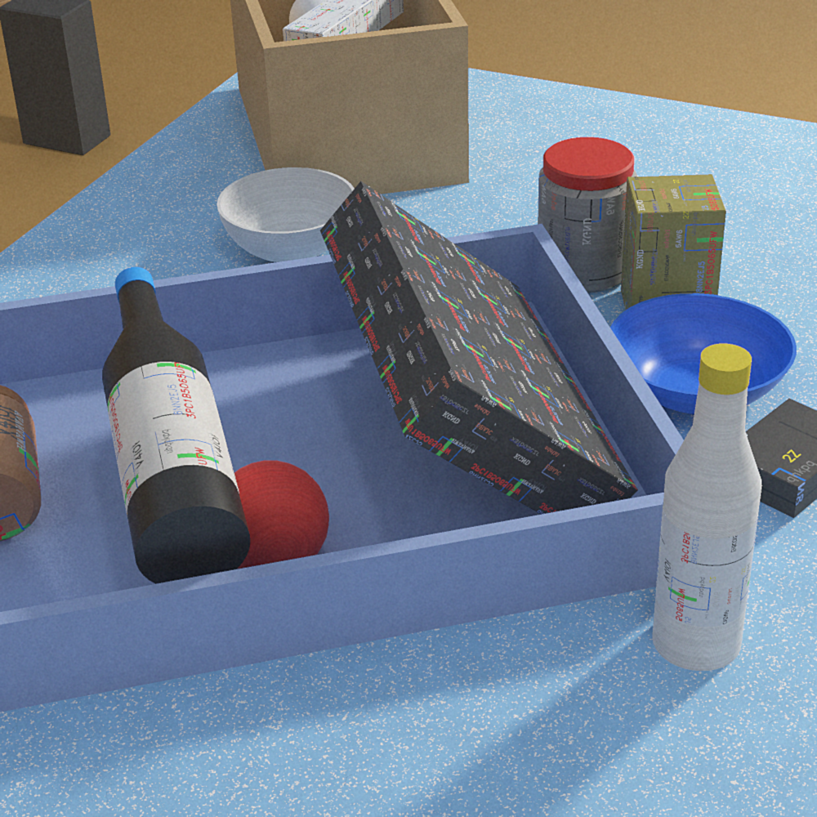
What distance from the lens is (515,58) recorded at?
12.950 ft

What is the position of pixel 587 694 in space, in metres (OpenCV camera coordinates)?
(0.117, 0.188, 1.046)

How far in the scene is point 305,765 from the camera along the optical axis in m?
1.003

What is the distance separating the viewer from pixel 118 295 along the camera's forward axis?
1242 mm

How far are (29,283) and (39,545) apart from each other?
0.394m

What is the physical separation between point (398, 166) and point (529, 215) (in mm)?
144

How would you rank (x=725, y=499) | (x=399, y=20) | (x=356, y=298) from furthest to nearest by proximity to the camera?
(x=399, y=20) → (x=356, y=298) → (x=725, y=499)

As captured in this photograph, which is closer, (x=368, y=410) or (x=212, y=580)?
(x=212, y=580)

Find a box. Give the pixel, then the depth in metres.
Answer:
(469, 361), 1.108 metres

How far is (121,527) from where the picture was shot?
1.195 metres

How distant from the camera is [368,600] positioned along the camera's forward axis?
1.070 metres

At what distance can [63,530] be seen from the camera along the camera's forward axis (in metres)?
1.194

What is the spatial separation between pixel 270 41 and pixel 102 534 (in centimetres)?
56.6

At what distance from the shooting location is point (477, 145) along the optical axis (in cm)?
171.1

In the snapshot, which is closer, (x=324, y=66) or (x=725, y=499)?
(x=725, y=499)

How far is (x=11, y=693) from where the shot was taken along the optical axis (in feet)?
3.415

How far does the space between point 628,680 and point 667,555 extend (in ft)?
0.306

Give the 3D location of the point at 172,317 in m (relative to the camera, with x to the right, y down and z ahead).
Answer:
(-0.202, -0.078, 1.361)
